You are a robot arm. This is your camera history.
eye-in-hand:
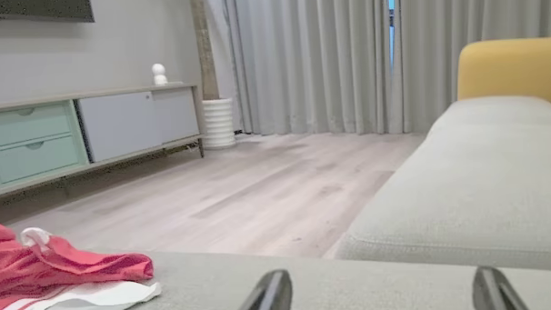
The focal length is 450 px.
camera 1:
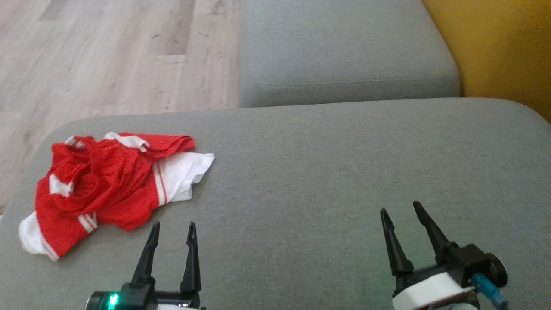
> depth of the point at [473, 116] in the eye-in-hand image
About 1.8m
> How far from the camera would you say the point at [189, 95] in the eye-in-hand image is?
About 3.3m
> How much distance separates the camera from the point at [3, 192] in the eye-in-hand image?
About 2.1m
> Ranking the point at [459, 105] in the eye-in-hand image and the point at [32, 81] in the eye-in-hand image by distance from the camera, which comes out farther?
The point at [32, 81] in the eye-in-hand image
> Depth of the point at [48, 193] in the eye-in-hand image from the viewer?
About 2.7m
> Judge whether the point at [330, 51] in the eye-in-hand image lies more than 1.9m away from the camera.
Yes
